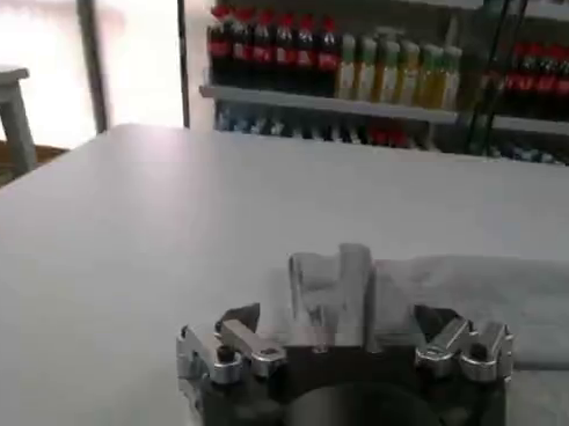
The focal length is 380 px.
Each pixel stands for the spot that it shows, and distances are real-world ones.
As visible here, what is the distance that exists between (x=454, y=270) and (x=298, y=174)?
0.806 ft

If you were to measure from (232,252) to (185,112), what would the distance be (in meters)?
1.042

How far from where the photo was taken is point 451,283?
266mm

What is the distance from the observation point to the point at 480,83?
3.815ft

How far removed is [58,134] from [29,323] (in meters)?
2.189

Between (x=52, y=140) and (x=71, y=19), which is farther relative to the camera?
(x=52, y=140)

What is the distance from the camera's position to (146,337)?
22.7 centimetres

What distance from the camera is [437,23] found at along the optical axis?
1498 mm

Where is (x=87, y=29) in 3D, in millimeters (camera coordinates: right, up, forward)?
(-894, 838, 1829)

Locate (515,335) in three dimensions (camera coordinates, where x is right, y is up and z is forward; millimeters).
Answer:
(144, -76, 225)

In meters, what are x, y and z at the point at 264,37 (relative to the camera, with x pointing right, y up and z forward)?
(-0.061, 0.567, 1.248)

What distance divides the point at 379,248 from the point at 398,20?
4.792ft

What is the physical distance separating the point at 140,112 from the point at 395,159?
1742 mm

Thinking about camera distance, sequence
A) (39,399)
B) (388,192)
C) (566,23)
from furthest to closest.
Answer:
(566,23) > (388,192) > (39,399)

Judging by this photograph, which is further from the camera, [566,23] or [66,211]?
[566,23]

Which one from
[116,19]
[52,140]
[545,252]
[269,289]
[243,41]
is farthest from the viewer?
[52,140]

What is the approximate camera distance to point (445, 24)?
1500 mm

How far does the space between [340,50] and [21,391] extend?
4.179 ft

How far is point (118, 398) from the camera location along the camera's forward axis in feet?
0.628

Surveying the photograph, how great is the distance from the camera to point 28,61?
76.83 inches

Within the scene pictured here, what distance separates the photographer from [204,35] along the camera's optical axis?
130.1cm

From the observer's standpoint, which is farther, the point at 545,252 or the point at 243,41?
the point at 243,41

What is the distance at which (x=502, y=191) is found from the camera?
47.2 centimetres
